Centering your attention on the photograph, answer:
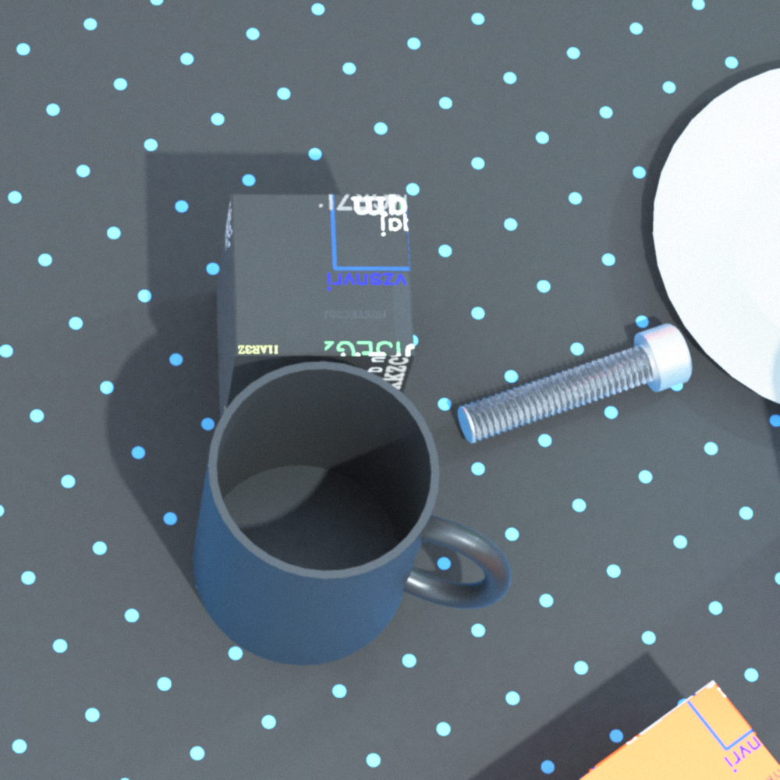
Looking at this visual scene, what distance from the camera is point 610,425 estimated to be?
1.355 meters

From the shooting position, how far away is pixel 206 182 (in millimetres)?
1376

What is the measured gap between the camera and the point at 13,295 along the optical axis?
4.422ft

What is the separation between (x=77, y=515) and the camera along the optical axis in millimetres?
1316

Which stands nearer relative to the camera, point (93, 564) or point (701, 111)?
point (93, 564)

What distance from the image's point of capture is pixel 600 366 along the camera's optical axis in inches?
52.88

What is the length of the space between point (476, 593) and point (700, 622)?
105 millimetres

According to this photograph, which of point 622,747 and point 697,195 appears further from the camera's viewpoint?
point 697,195

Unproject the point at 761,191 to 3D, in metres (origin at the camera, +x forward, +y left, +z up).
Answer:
(1.397, -0.154, 0.082)

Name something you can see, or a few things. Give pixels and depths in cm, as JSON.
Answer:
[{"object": "box", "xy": [313, 286], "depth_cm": 126.3}]

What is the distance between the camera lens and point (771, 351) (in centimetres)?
136.3

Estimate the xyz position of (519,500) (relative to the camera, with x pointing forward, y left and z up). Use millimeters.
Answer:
(1338, -51, -44)

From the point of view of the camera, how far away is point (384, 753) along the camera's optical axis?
129.3 centimetres

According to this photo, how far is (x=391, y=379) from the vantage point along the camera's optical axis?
1279mm

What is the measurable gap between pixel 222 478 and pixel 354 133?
179mm

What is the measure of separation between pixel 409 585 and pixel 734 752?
5.67 inches

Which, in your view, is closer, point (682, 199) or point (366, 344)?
point (366, 344)

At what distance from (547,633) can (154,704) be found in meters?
0.156
